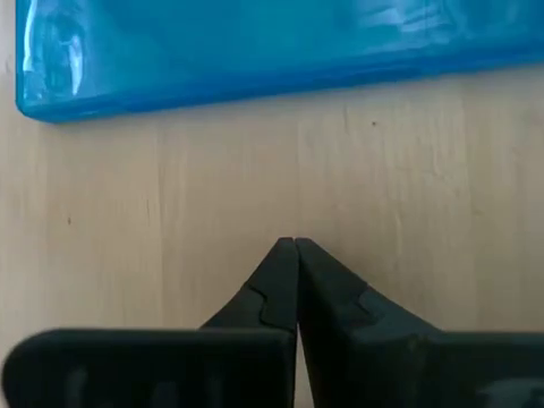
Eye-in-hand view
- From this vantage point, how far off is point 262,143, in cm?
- About 10.4 centimeters
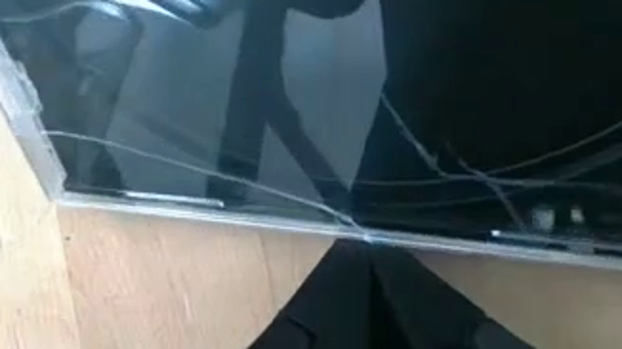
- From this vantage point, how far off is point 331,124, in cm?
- About 9.6 centimeters
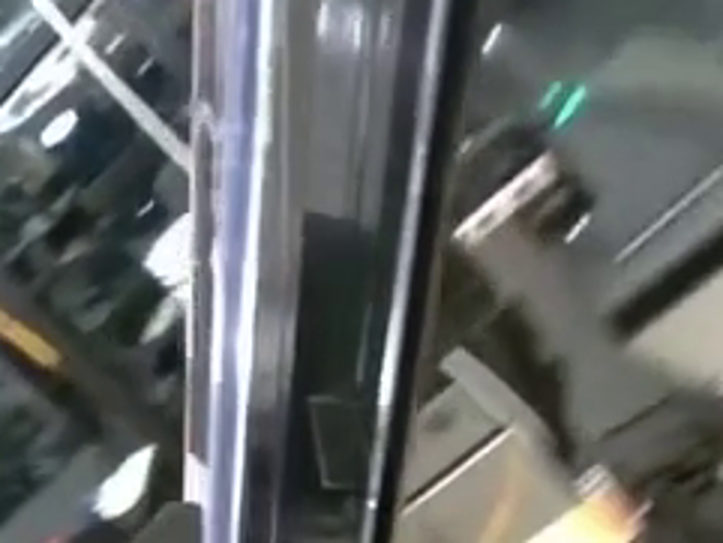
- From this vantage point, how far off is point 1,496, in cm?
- About 369.1 centimeters
